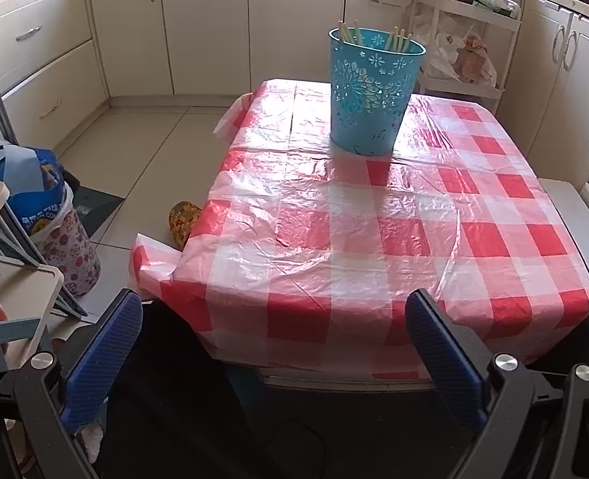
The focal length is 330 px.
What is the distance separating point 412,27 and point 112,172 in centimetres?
124.1

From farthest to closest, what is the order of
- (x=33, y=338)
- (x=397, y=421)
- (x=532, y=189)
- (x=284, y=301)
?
(x=397, y=421) > (x=532, y=189) > (x=33, y=338) > (x=284, y=301)

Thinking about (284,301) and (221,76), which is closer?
(284,301)

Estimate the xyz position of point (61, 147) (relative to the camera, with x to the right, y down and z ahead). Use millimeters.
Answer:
(-988, -362, 1089)

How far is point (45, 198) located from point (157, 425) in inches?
21.05

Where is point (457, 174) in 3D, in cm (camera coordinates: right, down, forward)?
(24.4, -9.0, 43.6)

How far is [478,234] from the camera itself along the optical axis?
1.163 ft

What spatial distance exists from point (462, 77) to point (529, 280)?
980 millimetres

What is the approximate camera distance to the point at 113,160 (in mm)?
1116

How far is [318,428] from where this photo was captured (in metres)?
0.58

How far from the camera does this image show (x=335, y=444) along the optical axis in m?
0.56

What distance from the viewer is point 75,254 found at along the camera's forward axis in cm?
65.4

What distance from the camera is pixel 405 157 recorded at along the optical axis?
0.46m

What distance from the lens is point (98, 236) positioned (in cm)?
87.0

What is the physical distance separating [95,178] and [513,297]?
1.26 m

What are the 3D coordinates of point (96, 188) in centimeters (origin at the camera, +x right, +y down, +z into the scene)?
(-70.8, -16.6, 100.7)

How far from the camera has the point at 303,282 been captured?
0.984 feet

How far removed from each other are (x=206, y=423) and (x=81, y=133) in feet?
4.80

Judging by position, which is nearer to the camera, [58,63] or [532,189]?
[532,189]

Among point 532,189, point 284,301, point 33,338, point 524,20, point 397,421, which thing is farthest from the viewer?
point 524,20

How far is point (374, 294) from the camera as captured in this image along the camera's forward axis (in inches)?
11.59

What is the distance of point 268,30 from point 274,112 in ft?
2.73

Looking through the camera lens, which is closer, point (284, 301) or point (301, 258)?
point (284, 301)
